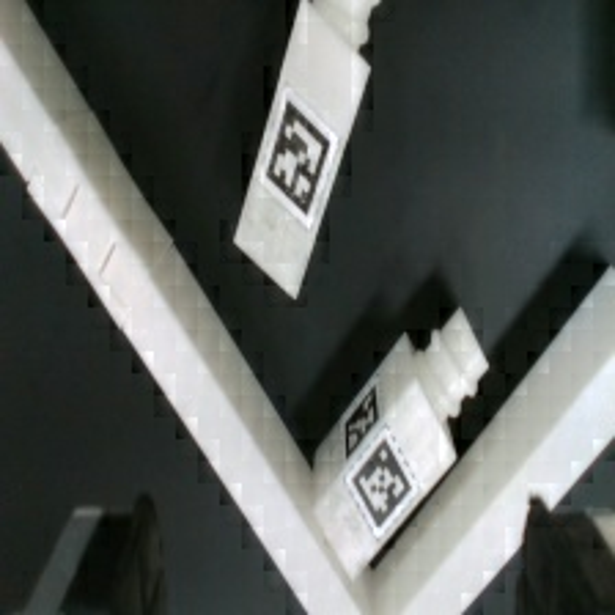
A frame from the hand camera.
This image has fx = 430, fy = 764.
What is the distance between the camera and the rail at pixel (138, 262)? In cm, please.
19.0
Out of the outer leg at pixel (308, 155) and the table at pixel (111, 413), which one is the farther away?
table
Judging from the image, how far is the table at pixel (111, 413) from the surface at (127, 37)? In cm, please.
11.2
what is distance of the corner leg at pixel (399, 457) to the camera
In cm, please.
20.1
